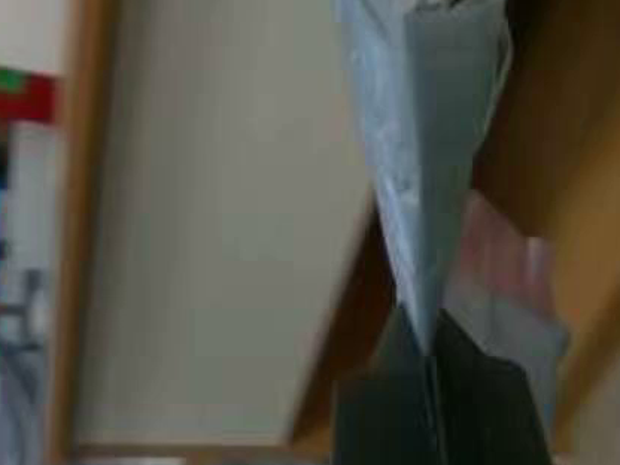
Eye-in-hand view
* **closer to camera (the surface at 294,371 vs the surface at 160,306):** The surface at 160,306.
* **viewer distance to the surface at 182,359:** 47.2 centimetres.
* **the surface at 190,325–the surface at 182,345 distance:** 1.5 centimetres.
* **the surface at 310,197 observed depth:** 42.1 centimetres.
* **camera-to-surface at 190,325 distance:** 45.6 centimetres.
